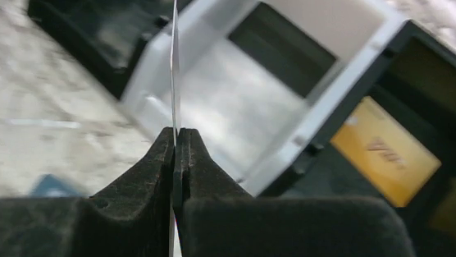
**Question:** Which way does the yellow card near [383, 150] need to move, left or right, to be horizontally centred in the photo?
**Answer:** left

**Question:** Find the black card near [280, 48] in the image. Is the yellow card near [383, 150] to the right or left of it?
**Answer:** right

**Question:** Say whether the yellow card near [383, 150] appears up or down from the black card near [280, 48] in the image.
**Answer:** down

